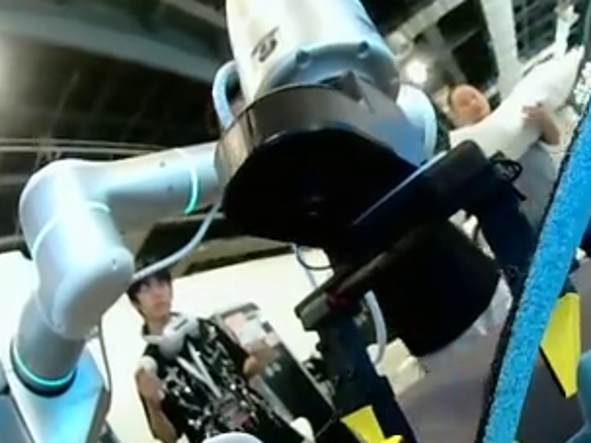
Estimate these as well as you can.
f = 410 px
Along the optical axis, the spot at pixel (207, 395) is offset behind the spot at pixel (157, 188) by 0.879 meters.
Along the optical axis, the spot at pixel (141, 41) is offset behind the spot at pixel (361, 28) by 4.051 meters.
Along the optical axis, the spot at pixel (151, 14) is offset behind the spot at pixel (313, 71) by 3.848 meters.
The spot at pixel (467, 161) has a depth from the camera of 0.162 meters.
